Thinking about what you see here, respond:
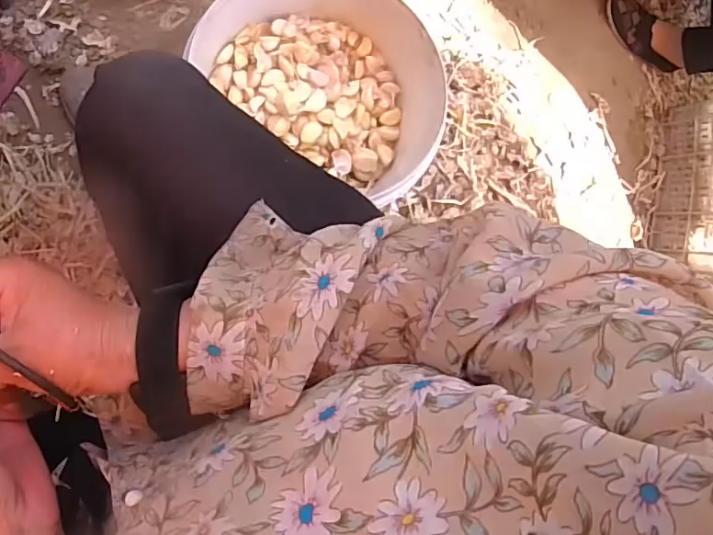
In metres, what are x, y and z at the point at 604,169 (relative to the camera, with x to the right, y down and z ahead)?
(0.478, -0.179, 0.990)

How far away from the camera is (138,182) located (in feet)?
1.14

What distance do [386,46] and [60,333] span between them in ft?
1.71

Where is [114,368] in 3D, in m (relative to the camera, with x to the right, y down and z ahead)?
(-0.117, 0.051, 0.256)

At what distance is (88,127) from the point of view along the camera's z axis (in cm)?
34.9

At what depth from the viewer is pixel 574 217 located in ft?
3.13

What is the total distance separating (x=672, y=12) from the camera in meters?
1.08

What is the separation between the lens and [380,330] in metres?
0.27

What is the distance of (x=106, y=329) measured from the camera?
25.5cm

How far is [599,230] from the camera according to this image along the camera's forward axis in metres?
1.01

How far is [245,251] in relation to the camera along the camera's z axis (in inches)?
12.39

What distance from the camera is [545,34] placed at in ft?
3.10

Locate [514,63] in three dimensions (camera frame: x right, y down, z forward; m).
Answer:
(0.282, -0.335, 0.891)
